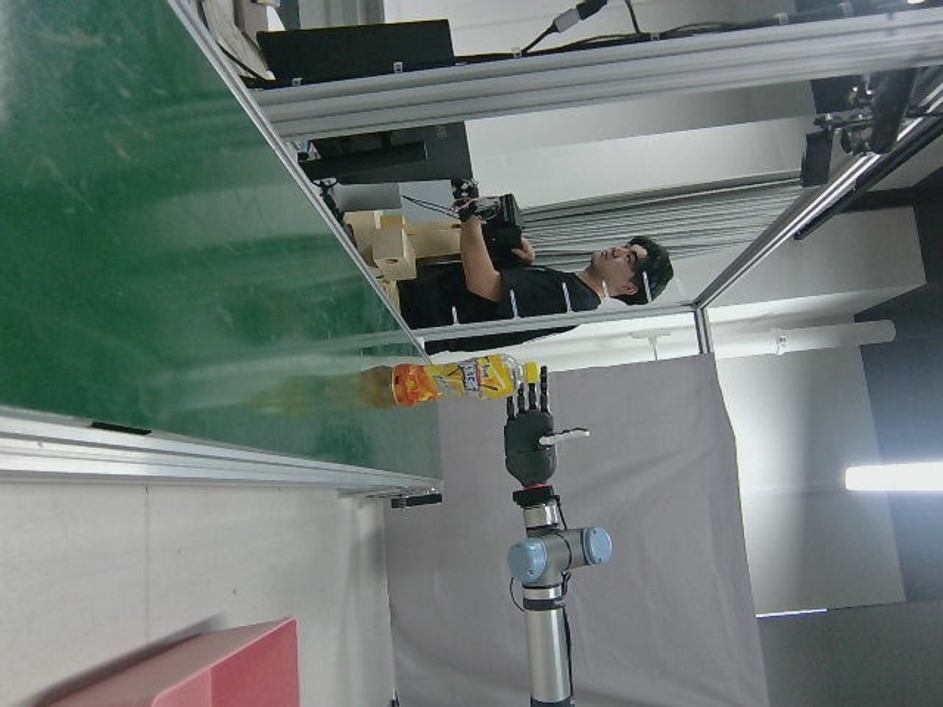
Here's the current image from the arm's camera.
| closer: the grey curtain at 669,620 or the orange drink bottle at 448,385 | orange drink bottle |
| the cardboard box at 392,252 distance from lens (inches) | 81 |
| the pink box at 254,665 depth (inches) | 30 |
